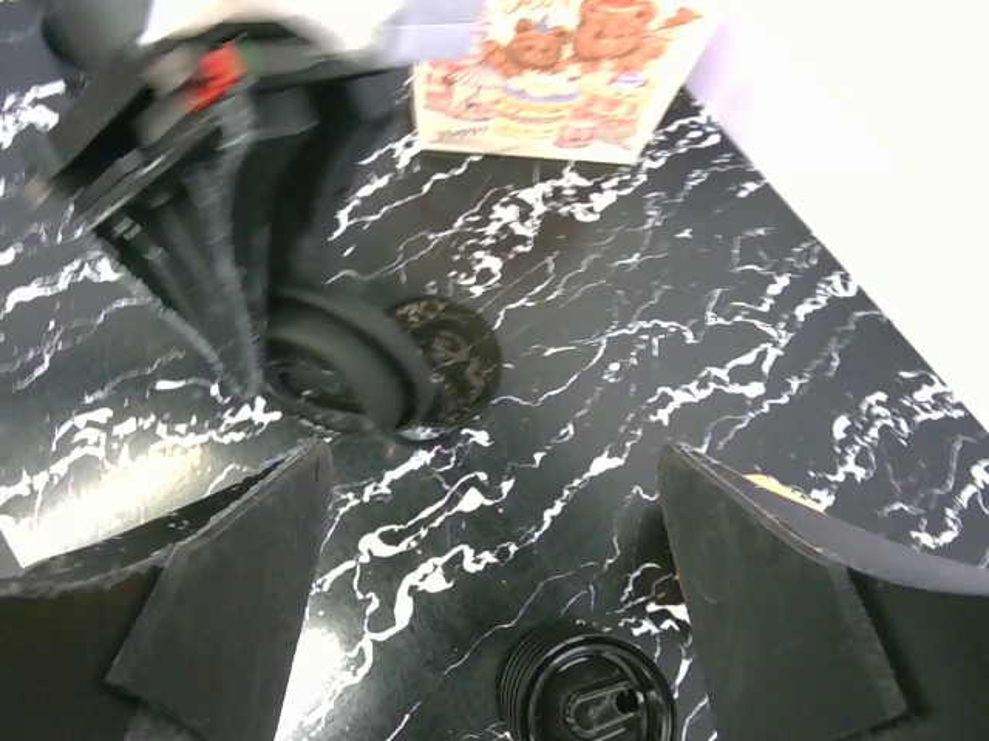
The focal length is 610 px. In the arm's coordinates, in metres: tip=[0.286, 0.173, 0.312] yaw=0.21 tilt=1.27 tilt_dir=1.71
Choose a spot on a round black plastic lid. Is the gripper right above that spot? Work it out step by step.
Round black plastic lid: pixel (575, 683)
Where the gripper would land: (398, 567)
Offset right in the image: about 0.103 m
Offset up in the image: about -0.070 m
Image right, in the arm's axes = (cos(yaw), sin(yaw)) = (cos(0.21), sin(0.21)) = (0.978, 0.208)
Image up, in the arm's axes = (-sin(yaw), cos(yaw)) = (-0.208, 0.978)
Move = offset right * image right + offset up * image up = 0.103 * (0.978, 0.208) + (-0.070) * (-0.208, 0.978) = (0.115, -0.047) m
Target = tip + move = (0.286, 0.173) + (0.115, -0.047) = (0.401, 0.126) m
Length of the move = sqrt(0.115^2 + (-0.047)^2) = 0.124 m
Lined up (within 0.02 m)? 0.124 >= 0.02, so no
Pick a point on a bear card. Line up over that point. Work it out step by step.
Bear card: pixel (561, 77)
Where the gripper would land: (398, 567)
Offset right in the image: about 0.096 m
Offset up in the image: about 0.361 m
Image right, in the arm's axes = (cos(yaw), sin(yaw)) = (cos(0.21), sin(0.21)) = (0.978, 0.208)
Image up, in the arm's axes = (-sin(yaw), cos(yaw)) = (-0.208, 0.978)
Move = offset right * image right + offset up * image up = 0.096 * (0.978, 0.208) + 0.361 * (-0.208, 0.978) = (0.019, 0.373) m
Target = tip + move = (0.286, 0.173) + (0.019, 0.373) = (0.305, 0.546) m
Length of the move = sqrt(0.019^2 + 0.373^2) = 0.373 m
Lined up already (within 0.02 m)? 0.373 >= 0.02, so no
